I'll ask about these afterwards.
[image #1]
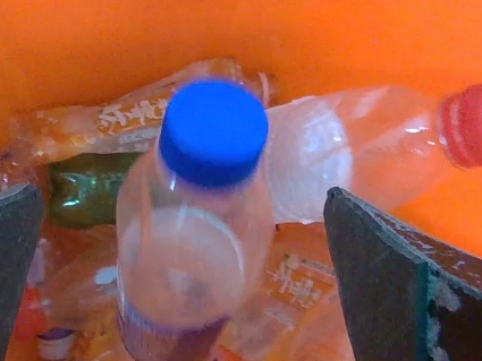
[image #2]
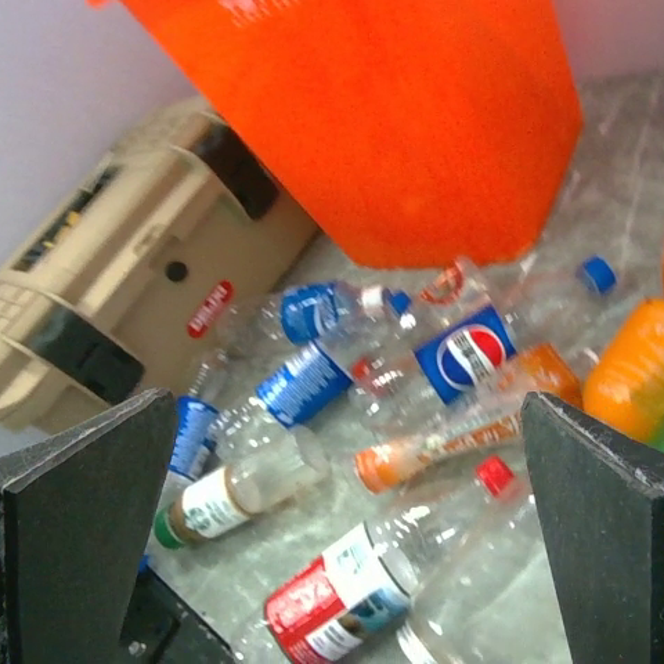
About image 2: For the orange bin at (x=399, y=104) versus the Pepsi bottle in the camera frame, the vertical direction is up.
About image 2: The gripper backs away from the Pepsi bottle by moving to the left.
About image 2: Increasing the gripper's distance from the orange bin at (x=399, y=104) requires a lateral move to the left.
